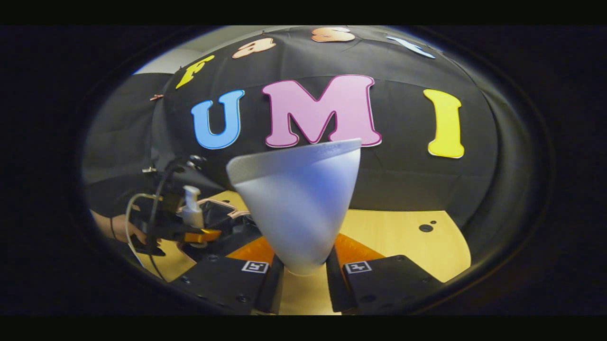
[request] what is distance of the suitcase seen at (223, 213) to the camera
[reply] ~0.450 metres.
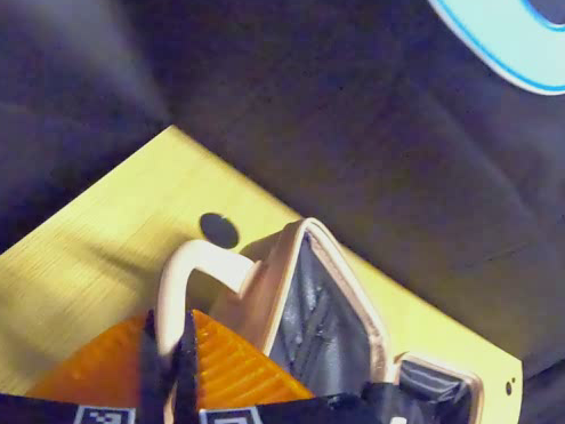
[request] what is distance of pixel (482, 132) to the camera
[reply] ~0.378 metres.
